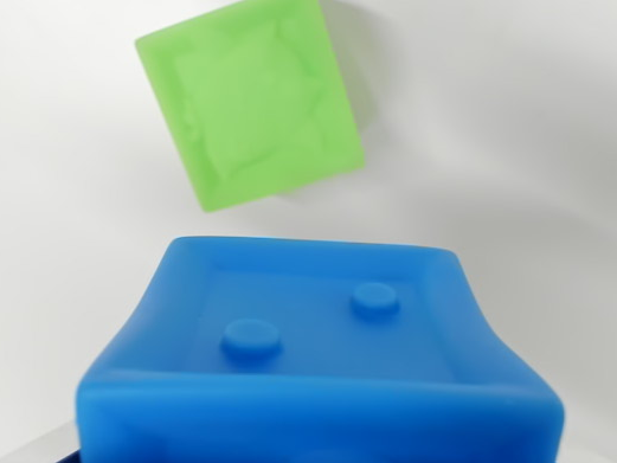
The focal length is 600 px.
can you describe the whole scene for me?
there's a bright blue, blocky thing in the foreground, cut off by the bottom of the photo, with a sunken face and two round bumps on it. further back is a light green, square-faced object turned at an angle. both are seen against a plain white surface with soft grey shadows.
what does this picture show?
a blue blocky object with two raised round bumps sits close to the camera, with a green square-faced object behind it on a white surface.
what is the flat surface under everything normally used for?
it's for setting things down on or working at.
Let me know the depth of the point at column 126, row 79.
About 9.1 inches
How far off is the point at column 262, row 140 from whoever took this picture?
About 7.4 inches
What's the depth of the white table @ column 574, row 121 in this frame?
About 9.1 inches
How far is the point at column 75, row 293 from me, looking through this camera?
About 10.1 inches
